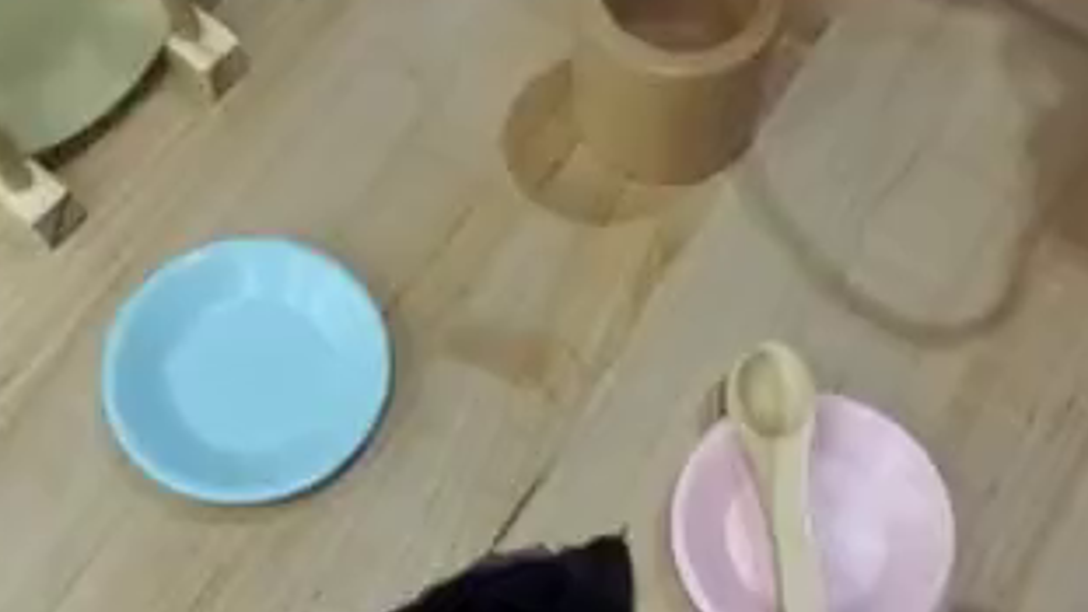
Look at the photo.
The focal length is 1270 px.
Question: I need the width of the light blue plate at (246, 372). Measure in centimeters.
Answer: 7.9

